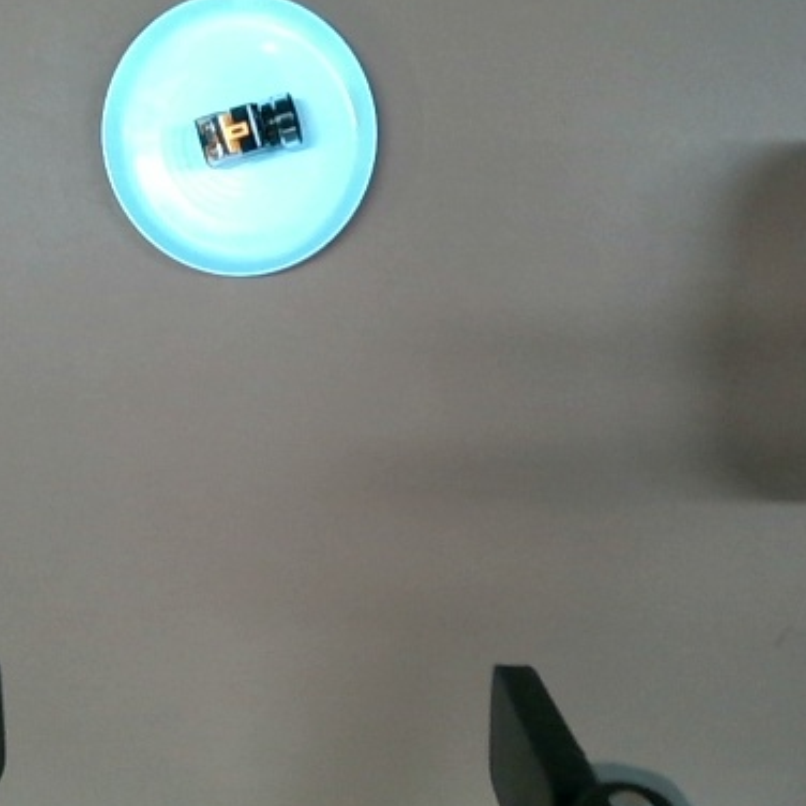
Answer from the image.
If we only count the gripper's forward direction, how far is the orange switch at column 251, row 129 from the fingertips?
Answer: 39.3 cm.
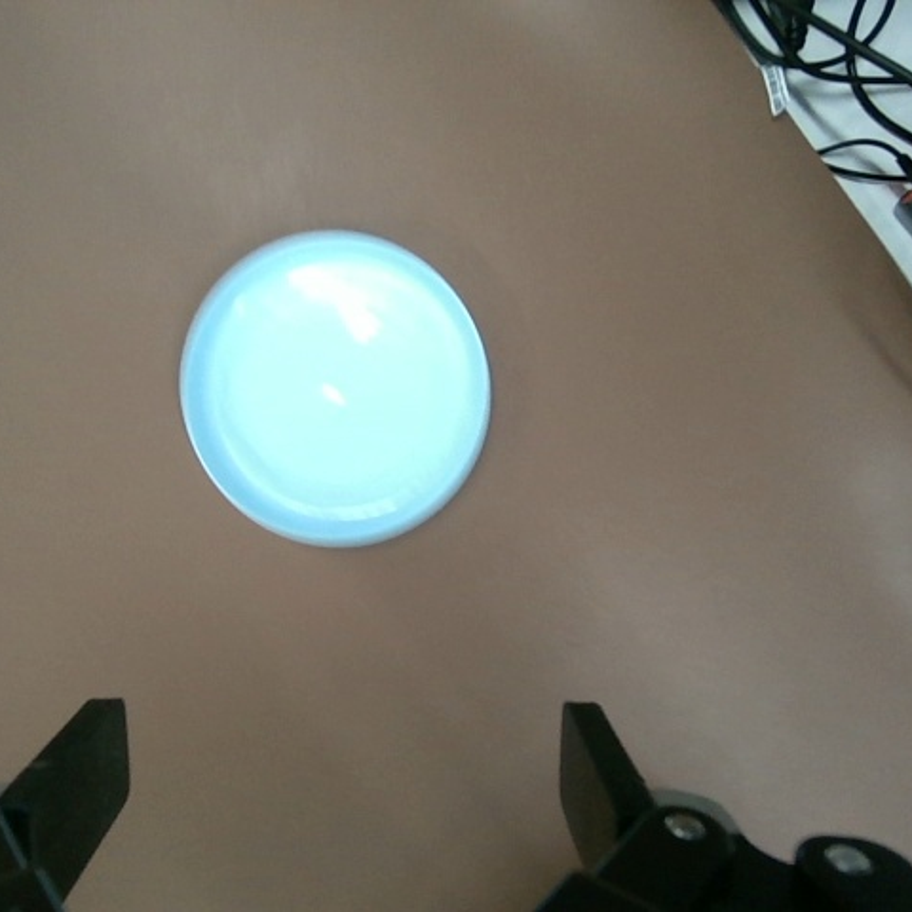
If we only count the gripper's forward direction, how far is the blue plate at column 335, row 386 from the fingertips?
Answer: 30.1 cm.
